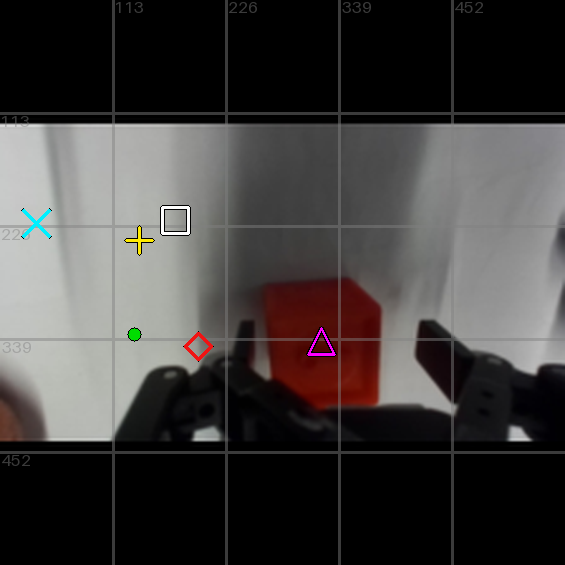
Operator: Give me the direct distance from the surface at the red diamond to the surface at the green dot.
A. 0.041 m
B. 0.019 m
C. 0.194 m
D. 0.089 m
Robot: A
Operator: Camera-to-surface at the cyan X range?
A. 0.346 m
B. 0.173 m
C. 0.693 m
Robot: B
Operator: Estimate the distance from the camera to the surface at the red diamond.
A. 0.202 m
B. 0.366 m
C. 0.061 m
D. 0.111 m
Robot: A
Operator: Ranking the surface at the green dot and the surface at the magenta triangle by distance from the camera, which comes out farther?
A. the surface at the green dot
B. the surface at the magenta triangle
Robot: A
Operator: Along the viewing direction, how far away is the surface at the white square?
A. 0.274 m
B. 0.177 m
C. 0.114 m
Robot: B
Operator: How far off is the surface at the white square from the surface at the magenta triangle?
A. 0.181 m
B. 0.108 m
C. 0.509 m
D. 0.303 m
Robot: B
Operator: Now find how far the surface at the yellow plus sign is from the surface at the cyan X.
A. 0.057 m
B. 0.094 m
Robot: A
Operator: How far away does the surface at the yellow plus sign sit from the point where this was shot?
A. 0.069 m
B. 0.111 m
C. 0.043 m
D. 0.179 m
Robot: D
